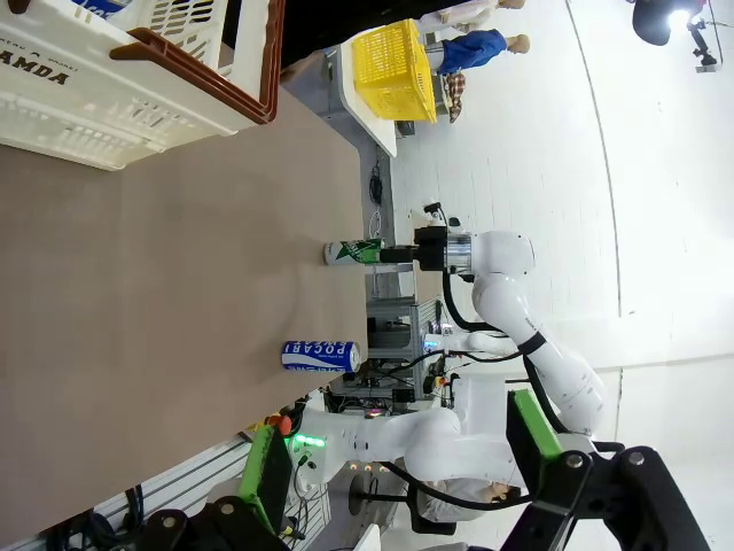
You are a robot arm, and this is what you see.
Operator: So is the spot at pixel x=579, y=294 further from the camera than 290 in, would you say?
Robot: no
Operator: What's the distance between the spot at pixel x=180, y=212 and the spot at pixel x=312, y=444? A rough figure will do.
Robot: 26 in
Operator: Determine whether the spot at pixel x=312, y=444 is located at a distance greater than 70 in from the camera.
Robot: no
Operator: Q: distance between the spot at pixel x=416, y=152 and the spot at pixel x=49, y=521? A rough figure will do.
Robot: 194 in
